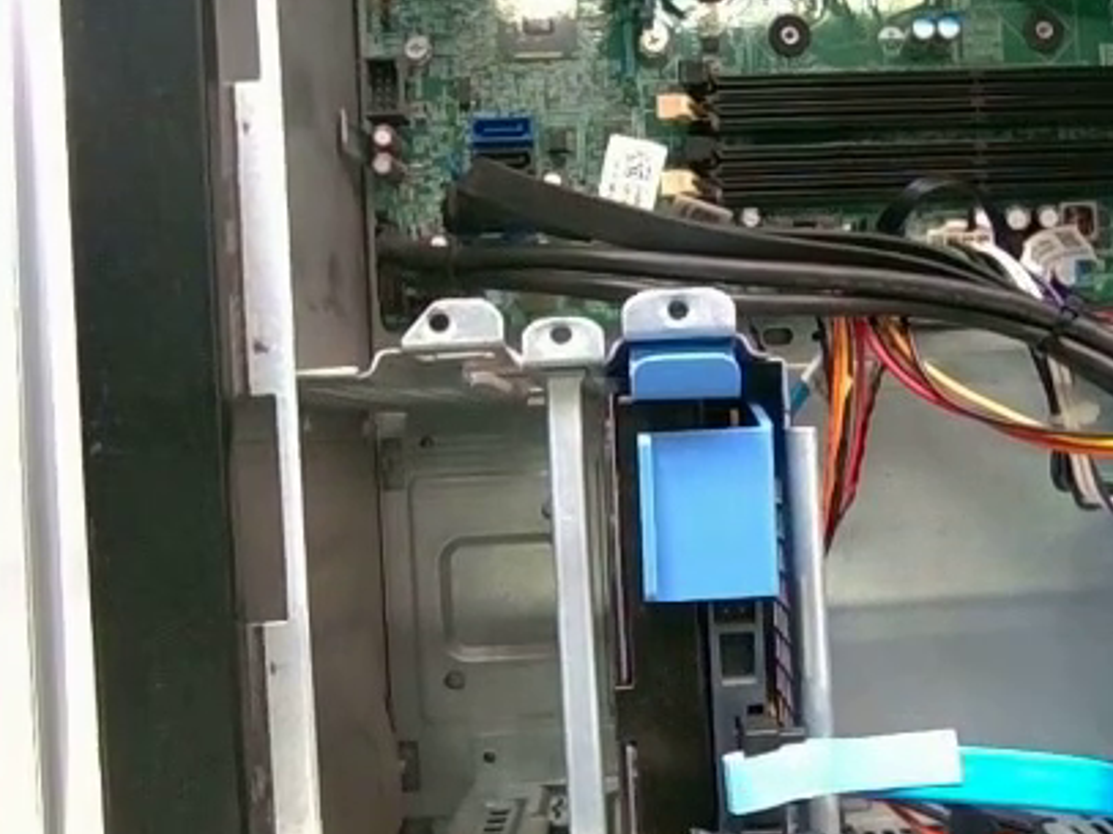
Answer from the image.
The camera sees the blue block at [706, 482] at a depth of 16.6 cm.
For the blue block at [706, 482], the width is 2.1 cm.
